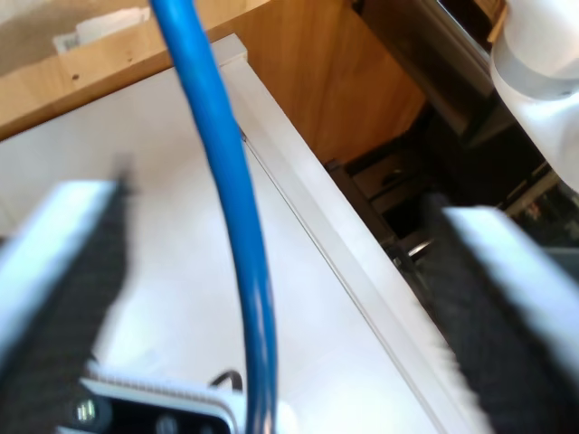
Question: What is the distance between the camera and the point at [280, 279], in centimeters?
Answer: 171.7 cm

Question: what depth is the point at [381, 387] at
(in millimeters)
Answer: 1642 mm

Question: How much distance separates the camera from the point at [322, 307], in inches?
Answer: 67.0 in

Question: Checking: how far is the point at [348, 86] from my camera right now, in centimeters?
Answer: 289.5 cm

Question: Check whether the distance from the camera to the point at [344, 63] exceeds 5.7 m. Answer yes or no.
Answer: No

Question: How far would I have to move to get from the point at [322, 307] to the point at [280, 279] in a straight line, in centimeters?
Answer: 15.7 cm

